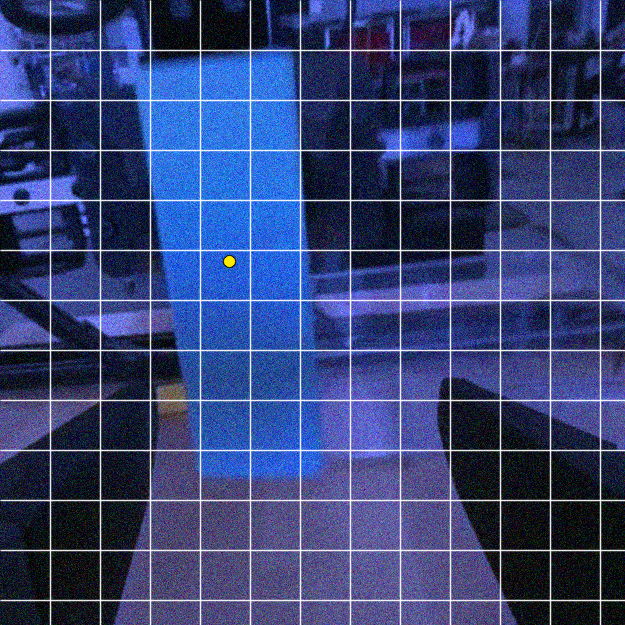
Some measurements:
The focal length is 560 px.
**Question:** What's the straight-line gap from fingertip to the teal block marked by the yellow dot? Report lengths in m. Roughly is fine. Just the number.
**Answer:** 0.03

